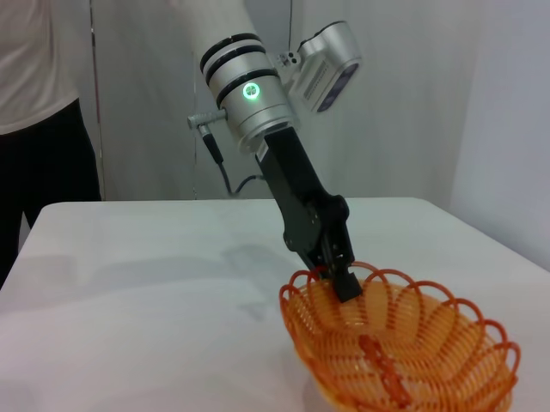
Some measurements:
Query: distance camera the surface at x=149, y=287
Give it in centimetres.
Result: 51.7 cm.
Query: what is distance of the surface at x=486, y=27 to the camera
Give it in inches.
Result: Roughly 30.2 in from the viewpoint.
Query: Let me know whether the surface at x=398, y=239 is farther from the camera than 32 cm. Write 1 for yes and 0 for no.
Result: 1
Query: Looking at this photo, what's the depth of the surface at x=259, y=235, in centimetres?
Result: Roughly 66.6 cm.
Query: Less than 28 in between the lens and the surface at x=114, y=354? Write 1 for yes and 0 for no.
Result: 1
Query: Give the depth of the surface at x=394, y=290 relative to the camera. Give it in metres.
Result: The surface at x=394, y=290 sits about 0.427 m away.
